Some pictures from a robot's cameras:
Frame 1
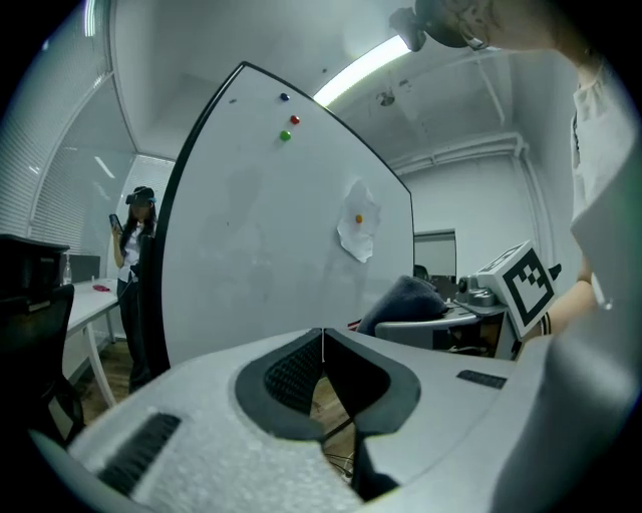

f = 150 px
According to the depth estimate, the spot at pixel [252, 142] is 28.5cm from the camera.
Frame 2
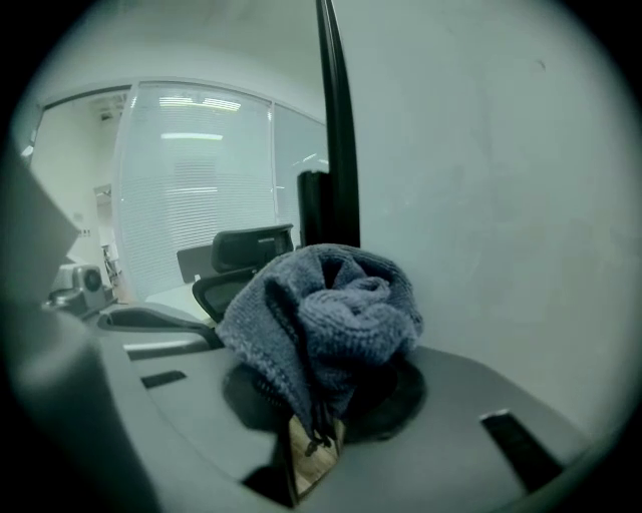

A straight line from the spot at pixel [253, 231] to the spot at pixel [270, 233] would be 5.7cm long.
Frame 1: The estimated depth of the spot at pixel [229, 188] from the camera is 26.1cm.
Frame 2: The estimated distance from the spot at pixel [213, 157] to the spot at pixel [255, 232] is 105.6cm.
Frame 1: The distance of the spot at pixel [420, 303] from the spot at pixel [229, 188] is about 36.3cm.
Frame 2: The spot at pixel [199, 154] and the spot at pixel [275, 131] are 76.1cm apart.
